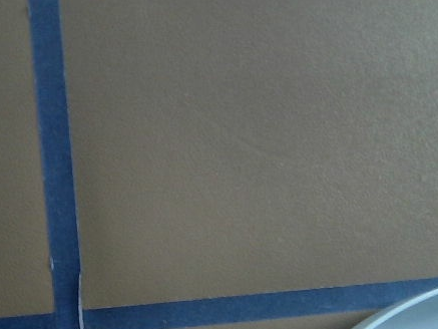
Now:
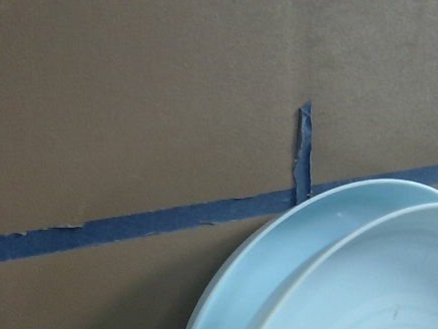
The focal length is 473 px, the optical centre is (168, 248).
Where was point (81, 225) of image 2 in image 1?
out of view
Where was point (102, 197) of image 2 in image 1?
out of view
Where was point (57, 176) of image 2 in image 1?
out of view
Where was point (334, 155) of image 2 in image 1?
out of view
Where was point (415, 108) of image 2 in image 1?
out of view
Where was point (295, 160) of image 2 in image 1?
out of view
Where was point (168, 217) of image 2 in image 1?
out of view
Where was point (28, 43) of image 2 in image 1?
out of view
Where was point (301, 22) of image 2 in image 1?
out of view
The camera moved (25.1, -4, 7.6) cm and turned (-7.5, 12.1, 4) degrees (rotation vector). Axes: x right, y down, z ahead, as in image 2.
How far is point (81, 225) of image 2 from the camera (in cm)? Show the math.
Same point in image 1: out of view, so can't triangulate
Depth ~ 17.3 cm
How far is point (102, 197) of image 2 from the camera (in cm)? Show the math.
Same point in image 1: out of view, so can't triangulate
Depth ~ 17.4 cm
